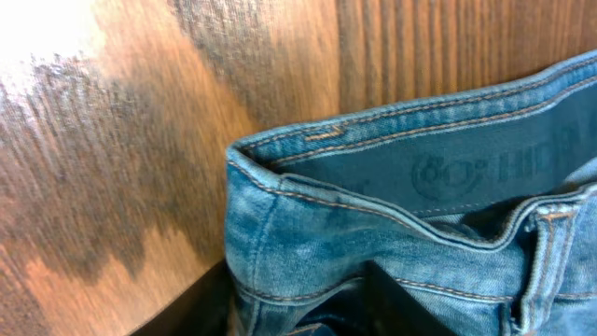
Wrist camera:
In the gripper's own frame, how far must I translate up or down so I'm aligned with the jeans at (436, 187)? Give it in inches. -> up by 1.0 inches
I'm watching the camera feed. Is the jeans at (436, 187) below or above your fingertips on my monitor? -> above
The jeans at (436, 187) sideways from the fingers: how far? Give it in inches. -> right by 1.8 inches
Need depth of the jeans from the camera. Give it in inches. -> 3.8 inches
